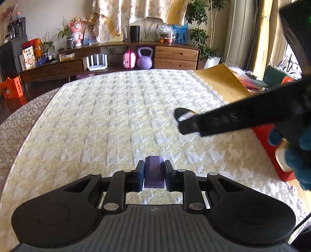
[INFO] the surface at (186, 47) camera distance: 55.9 inches
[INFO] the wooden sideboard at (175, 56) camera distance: 57.6 inches
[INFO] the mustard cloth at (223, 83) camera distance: 20.6 inches
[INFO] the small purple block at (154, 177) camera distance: 5.1 inches
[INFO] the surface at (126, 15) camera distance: 49.9 inches
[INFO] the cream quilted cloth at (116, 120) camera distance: 11.8 inches
